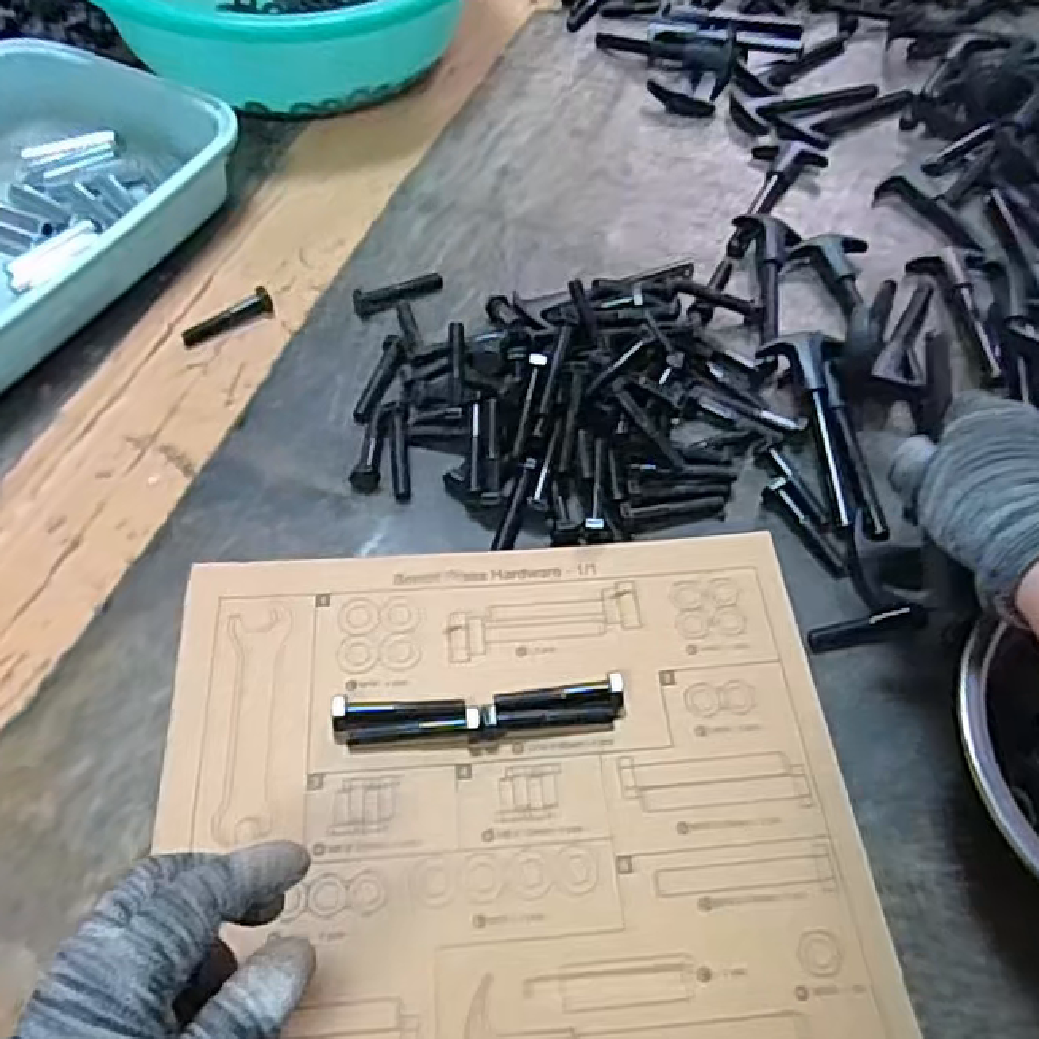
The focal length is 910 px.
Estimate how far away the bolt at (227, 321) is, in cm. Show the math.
Endpoints: (180, 336), (272, 297)
Physical size ≈ 6.3 cm
Size in pixels = sqrt((272 - 180)^2 + (336 - 297)^2) = 100 px
Depth = focal length * physical size / size in pixels = 910 * 6.3 / 100 = 57.3 cm
